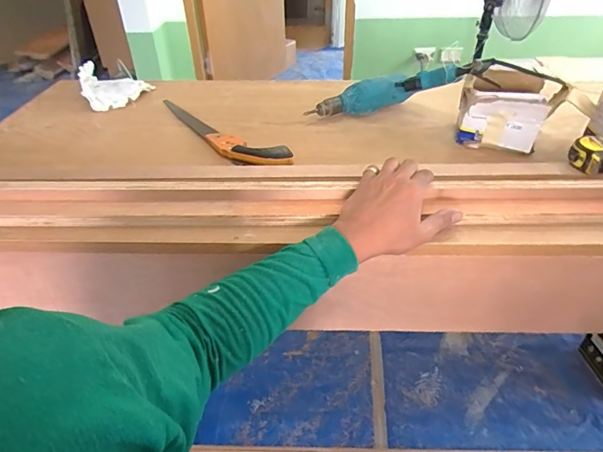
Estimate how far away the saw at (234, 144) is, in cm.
74.3
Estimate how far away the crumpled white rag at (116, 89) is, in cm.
90.4
